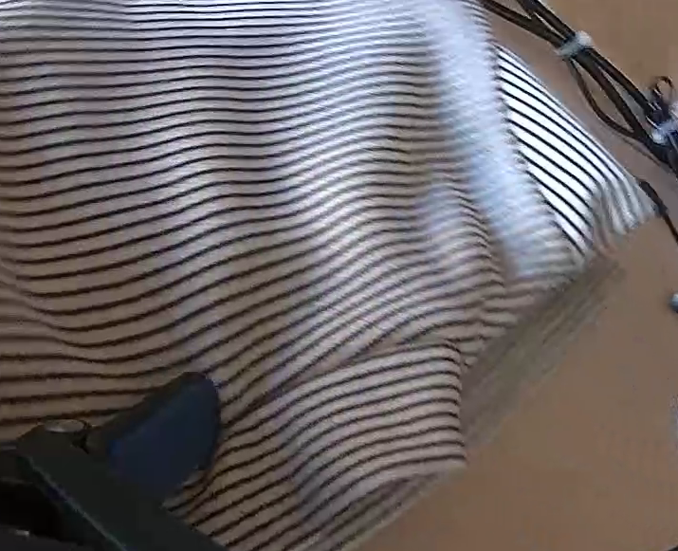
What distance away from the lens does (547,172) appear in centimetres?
22.0

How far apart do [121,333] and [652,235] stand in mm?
277

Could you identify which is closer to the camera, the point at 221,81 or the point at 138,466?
the point at 138,466

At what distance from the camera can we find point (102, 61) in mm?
174

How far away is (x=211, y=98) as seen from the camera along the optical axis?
0.183 metres

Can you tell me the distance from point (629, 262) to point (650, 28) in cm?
16.0

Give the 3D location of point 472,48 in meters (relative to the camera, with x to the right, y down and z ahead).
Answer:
(0.047, -0.082, 0.245)

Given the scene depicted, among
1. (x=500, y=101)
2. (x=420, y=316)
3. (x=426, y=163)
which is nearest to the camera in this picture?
(x=420, y=316)

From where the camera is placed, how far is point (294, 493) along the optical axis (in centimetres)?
15.0

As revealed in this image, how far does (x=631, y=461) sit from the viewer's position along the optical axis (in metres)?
0.240

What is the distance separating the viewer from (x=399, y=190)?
193 millimetres

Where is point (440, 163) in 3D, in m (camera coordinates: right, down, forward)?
(0.030, -0.033, 0.208)

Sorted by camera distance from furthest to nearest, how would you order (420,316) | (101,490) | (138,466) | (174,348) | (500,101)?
(500,101) > (420,316) > (174,348) > (138,466) > (101,490)

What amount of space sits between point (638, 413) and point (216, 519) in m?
0.187

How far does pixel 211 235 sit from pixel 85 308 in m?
0.034

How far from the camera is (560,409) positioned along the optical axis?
0.241 m

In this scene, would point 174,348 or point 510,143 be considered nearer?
point 174,348

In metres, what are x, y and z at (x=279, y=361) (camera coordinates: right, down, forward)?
(-0.014, 0.019, 0.159)

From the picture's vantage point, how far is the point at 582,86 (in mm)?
368

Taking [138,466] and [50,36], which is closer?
[138,466]

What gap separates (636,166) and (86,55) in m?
0.293

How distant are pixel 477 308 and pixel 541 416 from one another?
2.90 inches

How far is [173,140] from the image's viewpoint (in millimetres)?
171
